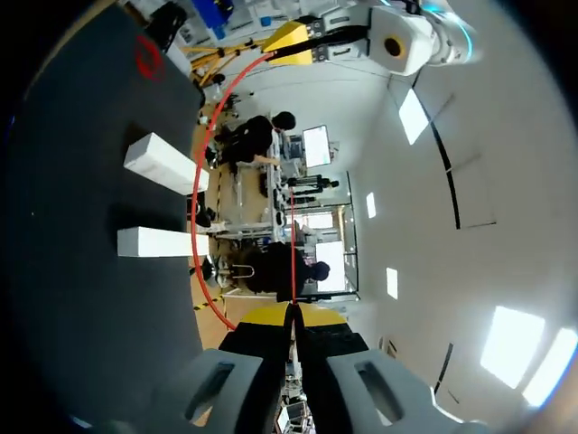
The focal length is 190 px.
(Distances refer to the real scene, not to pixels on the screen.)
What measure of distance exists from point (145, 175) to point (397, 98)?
313.5 cm

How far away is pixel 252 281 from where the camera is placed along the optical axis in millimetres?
1644

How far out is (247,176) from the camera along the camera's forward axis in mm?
3388

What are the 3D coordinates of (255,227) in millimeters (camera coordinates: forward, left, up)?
(2106, 435, -67)

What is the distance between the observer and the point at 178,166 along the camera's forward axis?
1.417ft

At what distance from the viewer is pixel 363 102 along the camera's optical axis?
2773 mm

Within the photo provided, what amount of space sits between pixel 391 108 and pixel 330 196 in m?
3.173

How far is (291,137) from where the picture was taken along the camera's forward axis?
2.572 metres

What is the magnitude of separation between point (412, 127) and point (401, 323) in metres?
3.206

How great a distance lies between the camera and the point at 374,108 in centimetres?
291.9

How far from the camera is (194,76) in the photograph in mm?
1482

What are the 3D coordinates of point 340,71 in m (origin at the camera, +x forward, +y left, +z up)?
(2.082, -0.684, 2.175)

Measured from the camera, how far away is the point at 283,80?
226.8 cm

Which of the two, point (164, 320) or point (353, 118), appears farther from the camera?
point (353, 118)

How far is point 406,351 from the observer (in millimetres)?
2240

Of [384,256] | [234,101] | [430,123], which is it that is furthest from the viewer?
[384,256]

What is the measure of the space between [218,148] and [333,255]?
6.602 feet

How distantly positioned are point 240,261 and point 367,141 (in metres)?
4.098

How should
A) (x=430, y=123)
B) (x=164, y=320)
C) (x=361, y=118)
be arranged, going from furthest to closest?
(x=361, y=118) > (x=430, y=123) > (x=164, y=320)

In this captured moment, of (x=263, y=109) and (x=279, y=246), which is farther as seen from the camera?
(x=263, y=109)

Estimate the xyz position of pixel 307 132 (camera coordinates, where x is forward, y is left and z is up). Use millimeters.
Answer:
(2584, -199, 1305)

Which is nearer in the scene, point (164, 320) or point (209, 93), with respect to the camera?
point (164, 320)

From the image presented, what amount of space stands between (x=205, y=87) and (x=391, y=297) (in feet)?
15.143
